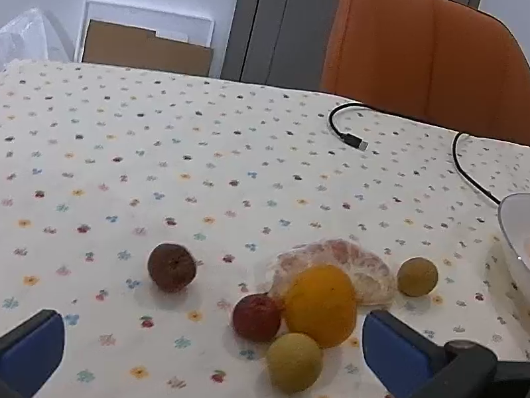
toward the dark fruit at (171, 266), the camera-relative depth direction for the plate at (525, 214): closer
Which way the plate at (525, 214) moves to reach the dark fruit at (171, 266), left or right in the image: left.
